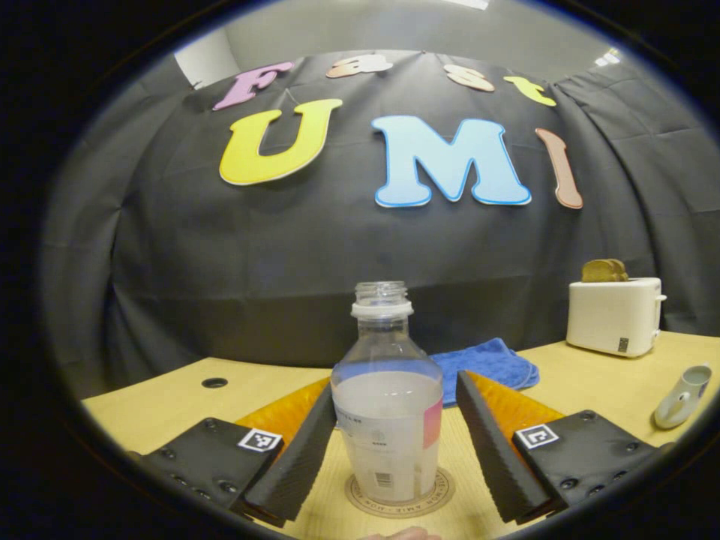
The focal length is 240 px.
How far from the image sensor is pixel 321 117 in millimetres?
528

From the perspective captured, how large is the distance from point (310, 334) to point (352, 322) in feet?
0.32

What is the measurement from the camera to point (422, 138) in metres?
0.49

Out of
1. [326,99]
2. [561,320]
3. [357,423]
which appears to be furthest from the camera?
[326,99]

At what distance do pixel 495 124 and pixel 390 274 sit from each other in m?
0.58

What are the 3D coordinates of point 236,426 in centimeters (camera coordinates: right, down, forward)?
(-5.6, 7.3, 7.1)

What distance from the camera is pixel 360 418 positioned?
0.10 meters

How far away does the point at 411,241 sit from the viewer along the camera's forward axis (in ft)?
1.56

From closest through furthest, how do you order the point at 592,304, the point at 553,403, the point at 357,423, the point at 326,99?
1. the point at 357,423
2. the point at 553,403
3. the point at 592,304
4. the point at 326,99

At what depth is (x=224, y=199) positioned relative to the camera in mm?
520

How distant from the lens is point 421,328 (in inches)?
18.28

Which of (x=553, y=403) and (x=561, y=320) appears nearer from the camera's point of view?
(x=553, y=403)

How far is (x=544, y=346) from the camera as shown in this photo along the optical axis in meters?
0.43

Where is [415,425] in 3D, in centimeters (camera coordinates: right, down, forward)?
(2.4, 8.6, 9.1)

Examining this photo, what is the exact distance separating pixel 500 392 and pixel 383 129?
0.63 metres

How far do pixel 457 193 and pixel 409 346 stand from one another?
18.68 inches

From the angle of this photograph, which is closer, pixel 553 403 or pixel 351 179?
pixel 553 403

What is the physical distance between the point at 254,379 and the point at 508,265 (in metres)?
0.62

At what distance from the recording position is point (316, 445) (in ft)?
0.26

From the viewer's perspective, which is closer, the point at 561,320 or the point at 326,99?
the point at 561,320

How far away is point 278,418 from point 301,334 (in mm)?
415

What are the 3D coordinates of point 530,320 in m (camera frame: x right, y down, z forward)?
(0.397, 0.137, 0.448)

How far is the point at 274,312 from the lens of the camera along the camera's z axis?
1.613 feet
